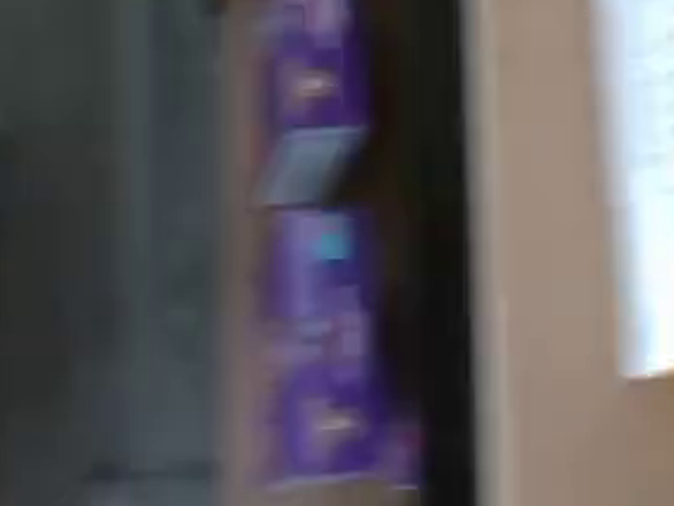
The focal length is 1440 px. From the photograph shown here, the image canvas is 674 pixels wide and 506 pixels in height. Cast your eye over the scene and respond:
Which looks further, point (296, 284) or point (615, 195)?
point (296, 284)

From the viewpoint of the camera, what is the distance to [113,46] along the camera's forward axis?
3.489 feet

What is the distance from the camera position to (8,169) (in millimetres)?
1034

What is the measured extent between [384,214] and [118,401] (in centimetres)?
22.3

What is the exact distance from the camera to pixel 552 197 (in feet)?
1.024

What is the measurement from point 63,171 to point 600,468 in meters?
0.785

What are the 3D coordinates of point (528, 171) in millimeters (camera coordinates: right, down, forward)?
(42, -18, 312)

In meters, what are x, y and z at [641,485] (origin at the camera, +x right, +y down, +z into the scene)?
(0.063, 0.048, 0.302)

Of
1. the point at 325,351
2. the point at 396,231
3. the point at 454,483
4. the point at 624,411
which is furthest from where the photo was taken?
the point at 396,231

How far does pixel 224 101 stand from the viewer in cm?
100.8

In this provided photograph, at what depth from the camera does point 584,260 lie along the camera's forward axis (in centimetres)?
31.0

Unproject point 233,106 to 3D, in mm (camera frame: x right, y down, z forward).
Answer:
(-72, -102, 1006)

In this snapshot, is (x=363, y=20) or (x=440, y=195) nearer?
(x=440, y=195)

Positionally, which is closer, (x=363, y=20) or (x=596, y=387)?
(x=596, y=387)

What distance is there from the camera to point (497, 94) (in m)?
0.315

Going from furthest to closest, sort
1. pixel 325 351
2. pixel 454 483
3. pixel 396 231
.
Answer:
pixel 396 231
pixel 325 351
pixel 454 483

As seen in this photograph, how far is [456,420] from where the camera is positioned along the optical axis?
331 mm

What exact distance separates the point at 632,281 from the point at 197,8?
2.672 feet

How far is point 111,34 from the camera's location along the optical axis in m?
1.065

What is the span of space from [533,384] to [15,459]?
0.746 metres

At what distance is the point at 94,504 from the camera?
3.273 feet

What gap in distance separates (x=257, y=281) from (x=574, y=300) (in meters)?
0.603

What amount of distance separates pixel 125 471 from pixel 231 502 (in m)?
0.098
